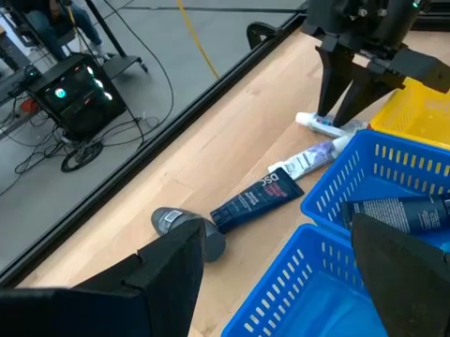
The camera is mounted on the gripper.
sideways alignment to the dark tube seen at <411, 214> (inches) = right: 5.2
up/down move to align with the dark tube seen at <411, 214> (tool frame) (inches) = down: 2.8
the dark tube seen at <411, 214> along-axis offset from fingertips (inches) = 5.6
